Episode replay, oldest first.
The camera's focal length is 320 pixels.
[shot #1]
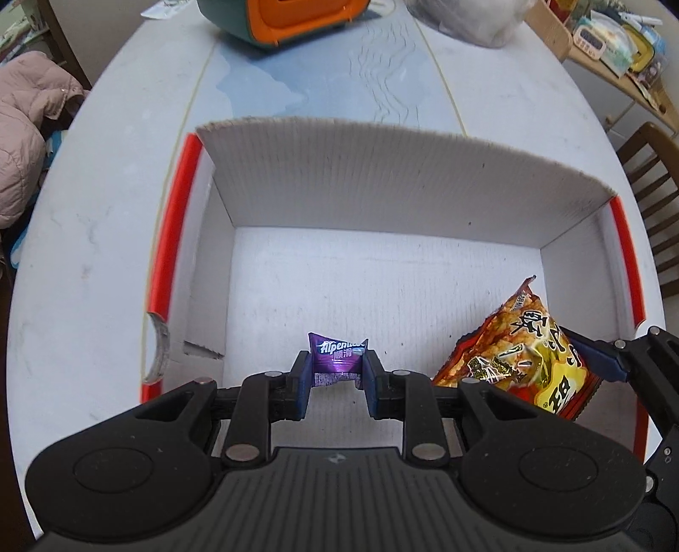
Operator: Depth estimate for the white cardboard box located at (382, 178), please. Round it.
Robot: Around 7 in.
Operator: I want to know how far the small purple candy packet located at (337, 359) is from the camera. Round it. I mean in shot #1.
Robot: Its depth is about 6 in.
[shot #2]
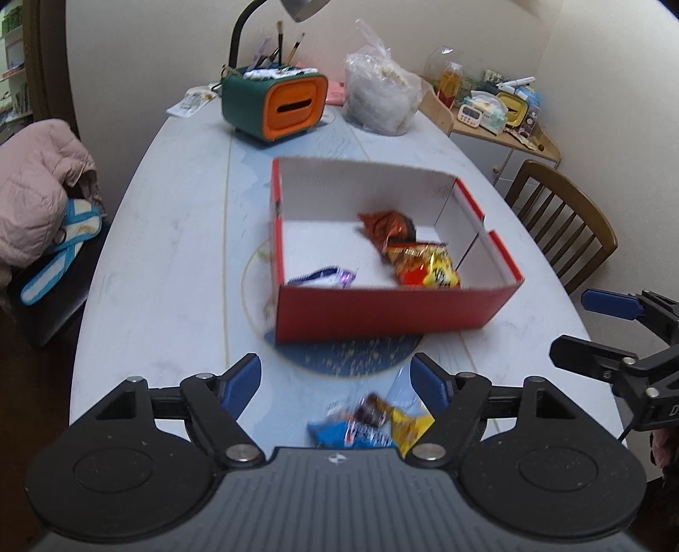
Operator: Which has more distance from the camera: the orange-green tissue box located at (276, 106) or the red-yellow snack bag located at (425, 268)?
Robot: It's the orange-green tissue box.
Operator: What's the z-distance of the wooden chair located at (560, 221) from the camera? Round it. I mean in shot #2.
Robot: It's 37 in away.
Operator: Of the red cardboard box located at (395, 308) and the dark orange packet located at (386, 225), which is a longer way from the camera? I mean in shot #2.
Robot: the dark orange packet
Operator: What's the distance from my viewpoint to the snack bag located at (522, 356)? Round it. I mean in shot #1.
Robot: Looks like 5 in.
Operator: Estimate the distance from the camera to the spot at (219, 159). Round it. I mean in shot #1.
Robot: Roughly 6 in from the viewpoint.
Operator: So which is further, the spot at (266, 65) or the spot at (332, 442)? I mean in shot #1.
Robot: The spot at (266, 65), it's more distant.
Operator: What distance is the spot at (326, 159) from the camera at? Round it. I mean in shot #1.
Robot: 6 in.
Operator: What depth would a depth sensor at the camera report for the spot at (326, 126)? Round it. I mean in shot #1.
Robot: The camera is 6 in from the spot at (326, 126).
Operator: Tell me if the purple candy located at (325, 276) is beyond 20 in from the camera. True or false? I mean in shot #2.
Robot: False.
